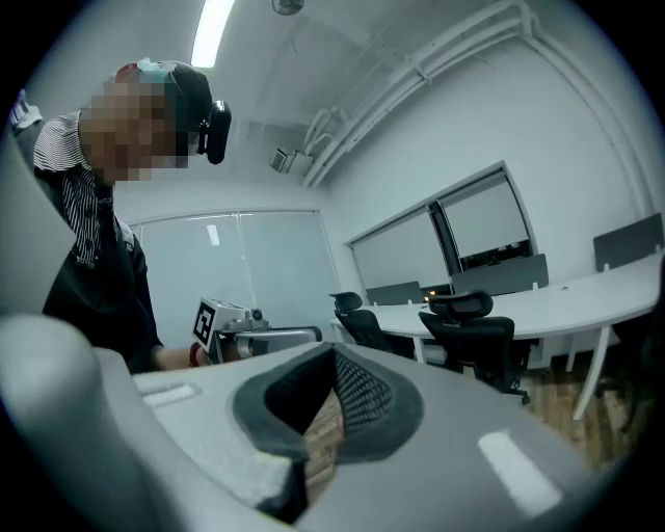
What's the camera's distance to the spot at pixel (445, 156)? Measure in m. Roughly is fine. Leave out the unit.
1.10

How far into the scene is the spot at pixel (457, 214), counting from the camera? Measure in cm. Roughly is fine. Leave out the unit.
128

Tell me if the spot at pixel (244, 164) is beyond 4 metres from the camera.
no

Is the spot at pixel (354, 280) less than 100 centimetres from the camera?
no

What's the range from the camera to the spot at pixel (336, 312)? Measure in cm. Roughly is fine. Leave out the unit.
144

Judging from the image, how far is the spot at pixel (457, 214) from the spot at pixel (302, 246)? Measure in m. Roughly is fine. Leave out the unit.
1.87

